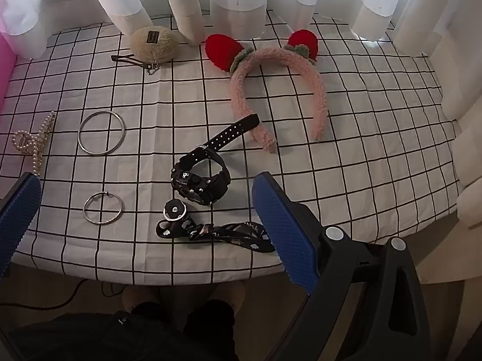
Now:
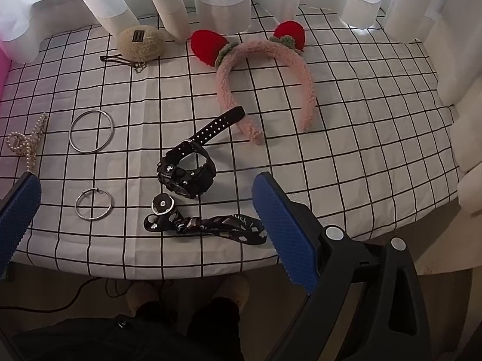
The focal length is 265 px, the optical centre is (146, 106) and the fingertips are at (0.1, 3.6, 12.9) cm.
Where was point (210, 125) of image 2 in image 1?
[225, 132]
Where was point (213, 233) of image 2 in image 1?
[224, 240]
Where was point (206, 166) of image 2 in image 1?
[221, 174]
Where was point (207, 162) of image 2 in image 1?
[222, 170]
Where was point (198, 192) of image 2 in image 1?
[212, 200]
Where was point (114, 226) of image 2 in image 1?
[124, 230]
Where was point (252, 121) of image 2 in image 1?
[266, 129]
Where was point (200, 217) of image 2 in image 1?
[212, 224]
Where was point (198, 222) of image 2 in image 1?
[210, 229]
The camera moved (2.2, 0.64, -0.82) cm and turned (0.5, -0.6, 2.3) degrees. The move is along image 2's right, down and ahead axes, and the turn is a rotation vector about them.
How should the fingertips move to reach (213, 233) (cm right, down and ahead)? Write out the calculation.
Same point in image 1: (224, 240)
Lens distortion: too large to triangulate
Estimated depth ≈ 27.1 cm
Right of the camera ≈ 7.7 cm
Down from the camera ≈ 14.5 cm
Offset = (right, down, depth) - fingertips = (7.7, 14.5, 27.1) - (0.1, 3.6, 12.9) = (7.6, 10.9, 14.2) cm
Is that point where the fingertips would close? no
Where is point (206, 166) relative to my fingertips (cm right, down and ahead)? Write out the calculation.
Same point in image 1: (221, 174)
Lens distortion: too large to triangulate
Estimated depth ≈ 27.5 cm
Right of the camera ≈ 6.5 cm
Down from the camera ≈ 6.5 cm
Offset = (right, down, depth) - fingertips = (6.5, 6.5, 27.5) - (0.1, 3.6, 12.9) = (6.4, 2.9, 14.6) cm
Is that point where the fingertips would close? no
